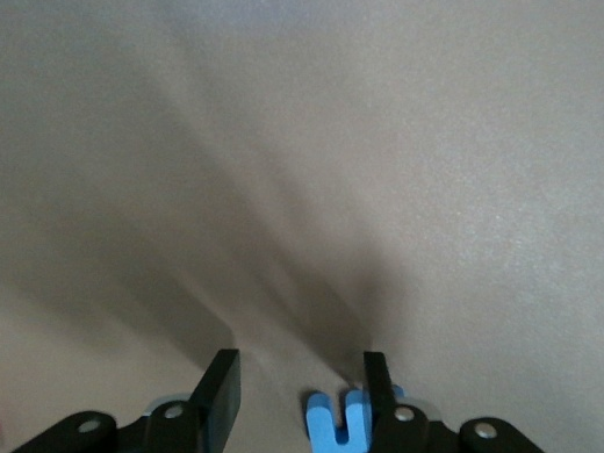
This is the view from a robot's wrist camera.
Pixel 534,328 lies at roughly 15.2 cm from the camera.
Seen from the camera, of the small blue foam letter at 322,437 and the brown counter at 418,109 the further one is the small blue foam letter.
Relative to the camera, pixel 41,0 sits at a depth of 13.8 cm.
Measured point to point, pixel 16,311 and the small blue foam letter at 322,437 are 11.9 cm apart.
Straight-line distance, the brown counter at 418,109 to pixel 282,79: 4.3 cm.
